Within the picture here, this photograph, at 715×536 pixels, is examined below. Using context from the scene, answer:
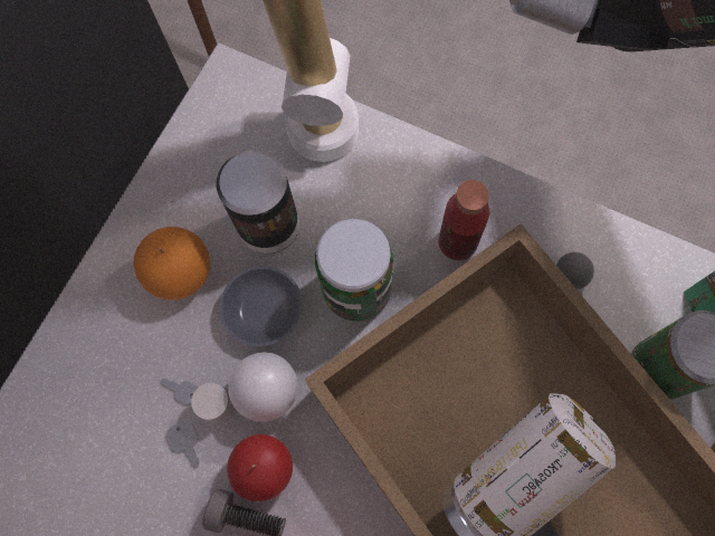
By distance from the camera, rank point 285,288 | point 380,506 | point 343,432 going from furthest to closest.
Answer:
1. point 285,288
2. point 380,506
3. point 343,432

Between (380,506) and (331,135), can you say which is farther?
(331,135)

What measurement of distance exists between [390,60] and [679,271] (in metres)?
1.162

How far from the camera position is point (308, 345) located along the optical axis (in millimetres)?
764

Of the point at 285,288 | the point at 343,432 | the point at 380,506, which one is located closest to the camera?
the point at 343,432

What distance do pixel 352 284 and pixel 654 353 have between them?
29.0 centimetres

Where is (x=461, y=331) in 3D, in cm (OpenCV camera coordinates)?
(10.9, 6.6, 76.1)

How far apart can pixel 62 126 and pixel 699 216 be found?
137.7cm

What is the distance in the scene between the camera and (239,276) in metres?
0.764

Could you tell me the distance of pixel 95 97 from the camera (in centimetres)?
87.5

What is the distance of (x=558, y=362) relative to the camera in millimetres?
748

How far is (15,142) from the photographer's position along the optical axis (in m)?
0.778

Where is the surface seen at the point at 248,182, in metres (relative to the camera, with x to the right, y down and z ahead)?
(-0.101, -0.080, 0.688)

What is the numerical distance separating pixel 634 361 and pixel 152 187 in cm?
53.7

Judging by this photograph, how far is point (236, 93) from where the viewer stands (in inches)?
33.68

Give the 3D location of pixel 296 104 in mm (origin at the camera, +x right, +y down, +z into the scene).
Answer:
(-59, -160, 720)

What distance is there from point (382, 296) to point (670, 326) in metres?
0.269

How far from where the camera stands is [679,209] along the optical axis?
5.416 ft

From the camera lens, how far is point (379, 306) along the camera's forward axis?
0.740m

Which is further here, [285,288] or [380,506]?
[285,288]

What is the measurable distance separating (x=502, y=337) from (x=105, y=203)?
56.7 cm

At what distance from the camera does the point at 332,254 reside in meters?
0.665
